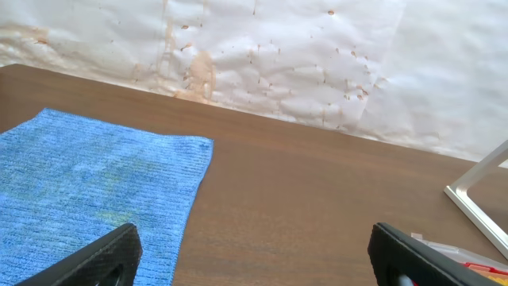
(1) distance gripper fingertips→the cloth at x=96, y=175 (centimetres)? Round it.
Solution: approximately 31 centimeters
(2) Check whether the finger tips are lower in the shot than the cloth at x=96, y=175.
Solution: yes
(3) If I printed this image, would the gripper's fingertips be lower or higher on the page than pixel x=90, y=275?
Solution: higher
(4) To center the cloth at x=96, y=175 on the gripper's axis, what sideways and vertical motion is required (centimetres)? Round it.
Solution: left 21 centimeters / down 11 centimeters
